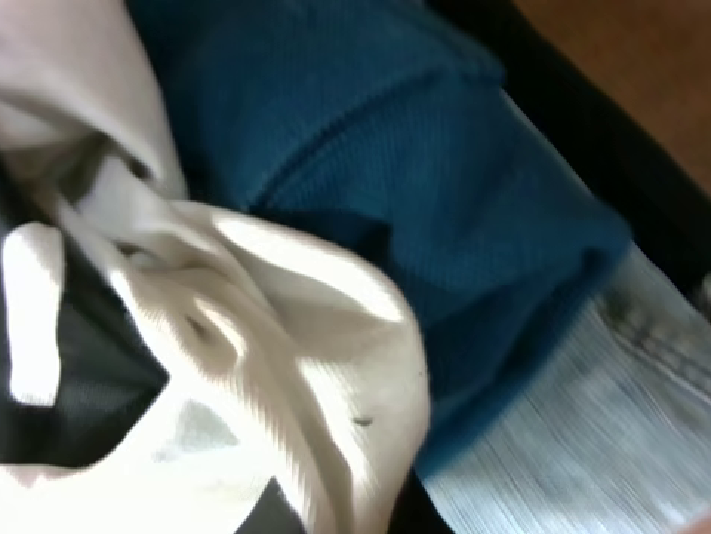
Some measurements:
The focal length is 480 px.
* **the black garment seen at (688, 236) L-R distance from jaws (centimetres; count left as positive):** -9.4
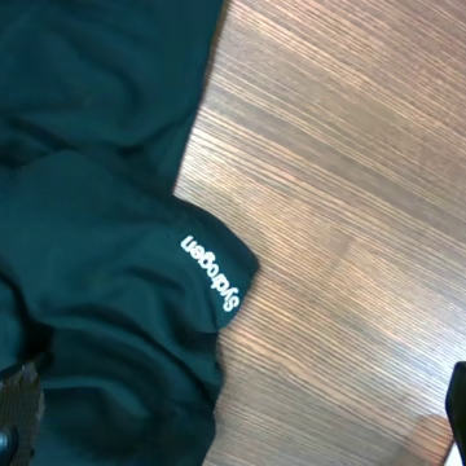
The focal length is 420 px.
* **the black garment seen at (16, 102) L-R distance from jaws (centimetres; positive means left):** 12.7
